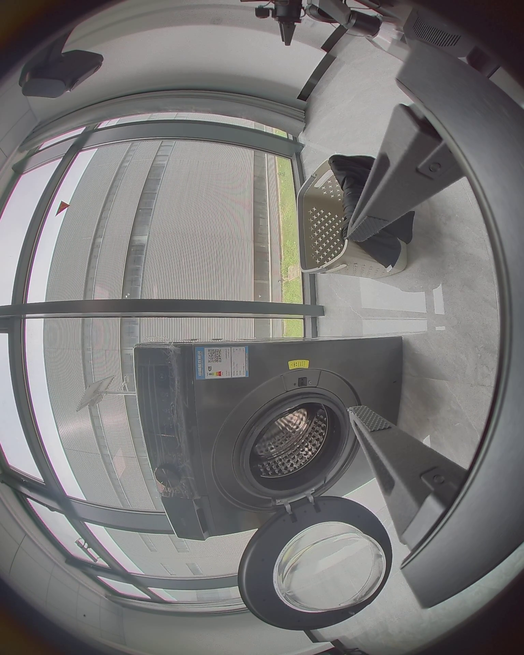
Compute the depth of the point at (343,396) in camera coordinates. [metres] Roughly 0.450 m
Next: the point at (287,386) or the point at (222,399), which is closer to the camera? The point at (222,399)
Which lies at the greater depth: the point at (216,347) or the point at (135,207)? The point at (135,207)
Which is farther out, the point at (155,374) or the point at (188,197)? The point at (188,197)
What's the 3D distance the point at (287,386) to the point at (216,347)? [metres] Roughly 0.187 m
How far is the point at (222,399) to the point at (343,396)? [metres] Roughly 0.328 m
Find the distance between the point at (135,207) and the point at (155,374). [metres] Roughly 1.170 m
